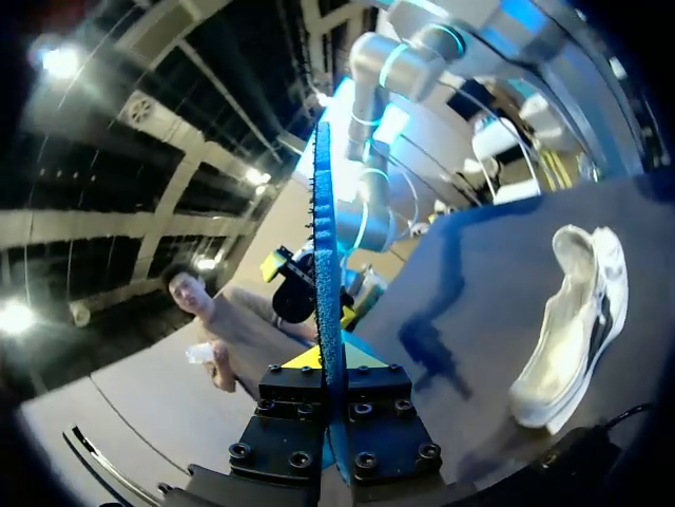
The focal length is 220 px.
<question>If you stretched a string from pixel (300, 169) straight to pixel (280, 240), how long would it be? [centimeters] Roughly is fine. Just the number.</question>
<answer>83</answer>
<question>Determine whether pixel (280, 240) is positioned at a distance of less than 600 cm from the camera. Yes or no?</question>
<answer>yes</answer>
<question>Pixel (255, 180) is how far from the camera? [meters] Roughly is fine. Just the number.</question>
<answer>5.29</answer>
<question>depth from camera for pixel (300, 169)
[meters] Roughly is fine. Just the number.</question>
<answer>2.15</answer>
